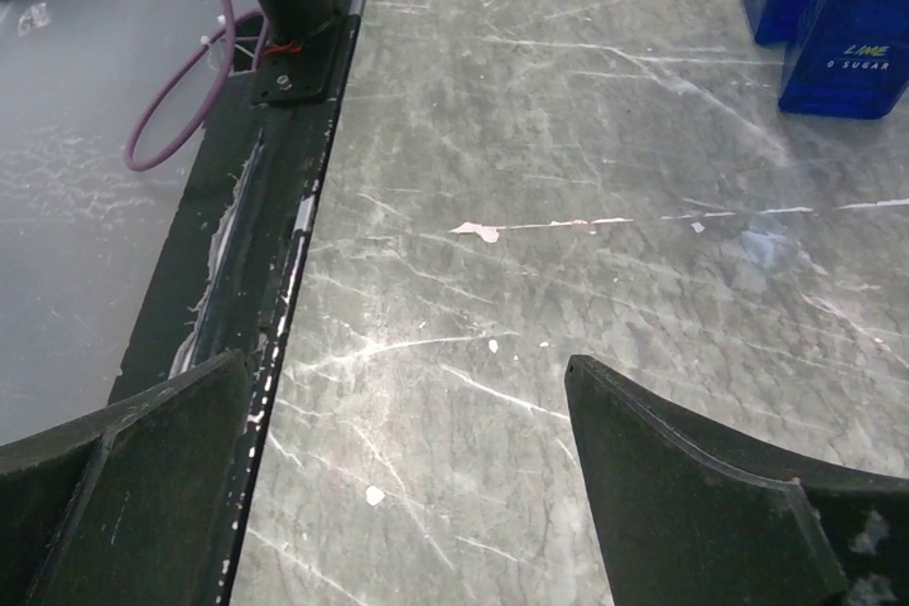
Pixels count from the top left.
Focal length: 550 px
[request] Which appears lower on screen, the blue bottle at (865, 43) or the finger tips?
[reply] the finger tips
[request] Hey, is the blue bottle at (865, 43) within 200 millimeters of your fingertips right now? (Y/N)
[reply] N
